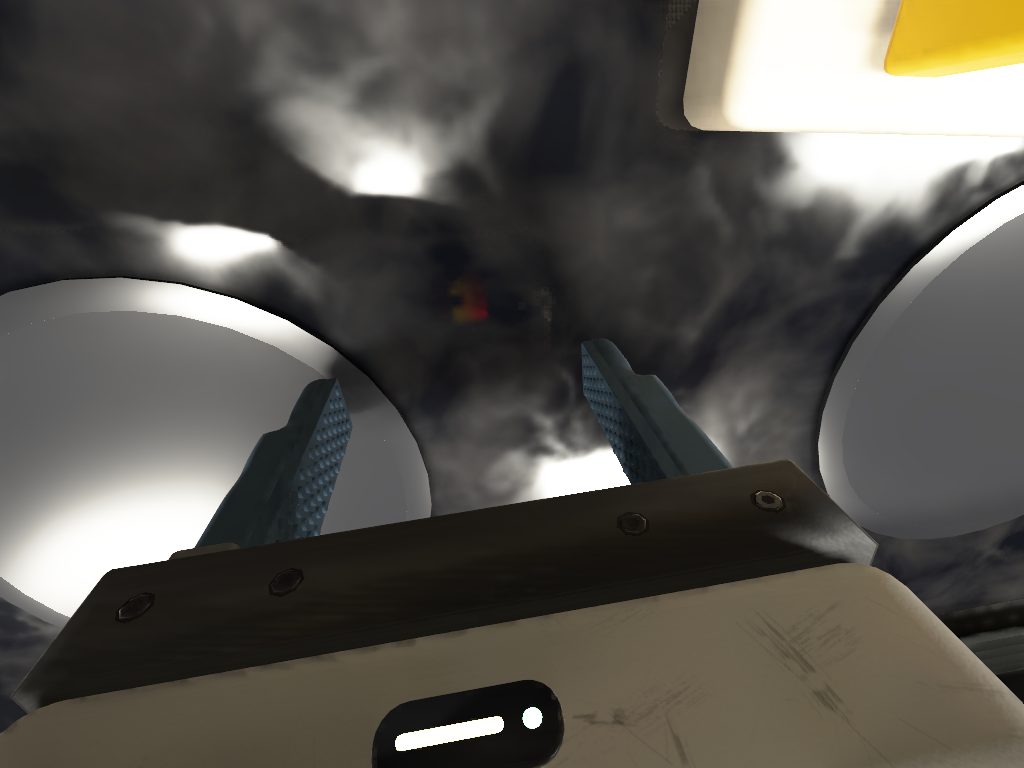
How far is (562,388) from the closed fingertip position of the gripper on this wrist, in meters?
0.041

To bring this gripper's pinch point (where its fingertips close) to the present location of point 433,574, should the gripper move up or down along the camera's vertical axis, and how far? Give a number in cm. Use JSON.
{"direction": "down", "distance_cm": 2.6}

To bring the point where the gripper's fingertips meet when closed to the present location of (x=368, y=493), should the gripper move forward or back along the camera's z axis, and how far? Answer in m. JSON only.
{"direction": "forward", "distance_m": 0.028}

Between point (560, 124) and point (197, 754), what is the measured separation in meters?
0.155

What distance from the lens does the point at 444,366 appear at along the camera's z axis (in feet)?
0.571

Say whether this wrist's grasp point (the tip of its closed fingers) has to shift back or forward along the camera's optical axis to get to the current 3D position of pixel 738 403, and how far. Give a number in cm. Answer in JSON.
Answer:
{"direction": "forward", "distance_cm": 3.4}

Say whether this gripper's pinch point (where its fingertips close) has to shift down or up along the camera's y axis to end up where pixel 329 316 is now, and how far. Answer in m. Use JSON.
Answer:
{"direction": "up", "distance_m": 0.023}

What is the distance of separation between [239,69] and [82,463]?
144 millimetres

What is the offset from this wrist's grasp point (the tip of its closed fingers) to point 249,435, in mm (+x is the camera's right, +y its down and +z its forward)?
(-79, 18, 10)

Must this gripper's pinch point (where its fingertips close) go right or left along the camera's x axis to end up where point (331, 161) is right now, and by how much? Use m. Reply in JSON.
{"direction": "left", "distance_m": 0.037}

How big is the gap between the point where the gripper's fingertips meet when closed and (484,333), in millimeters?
20

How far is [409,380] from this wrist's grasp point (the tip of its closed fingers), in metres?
0.025

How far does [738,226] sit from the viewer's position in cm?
16.3

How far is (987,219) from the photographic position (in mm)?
168

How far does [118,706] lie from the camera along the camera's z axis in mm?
54

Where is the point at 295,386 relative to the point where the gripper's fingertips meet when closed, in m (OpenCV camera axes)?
(-0.059, 0.001, 0.003)

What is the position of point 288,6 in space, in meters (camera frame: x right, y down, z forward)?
(-0.057, -0.096, 0.122)

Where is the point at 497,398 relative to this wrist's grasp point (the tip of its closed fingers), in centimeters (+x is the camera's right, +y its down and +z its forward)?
(1.0, 0.5, 2.0)

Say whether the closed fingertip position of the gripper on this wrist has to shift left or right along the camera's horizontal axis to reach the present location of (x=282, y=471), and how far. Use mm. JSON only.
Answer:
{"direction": "left", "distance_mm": 38}

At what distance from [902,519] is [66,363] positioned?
0.354m
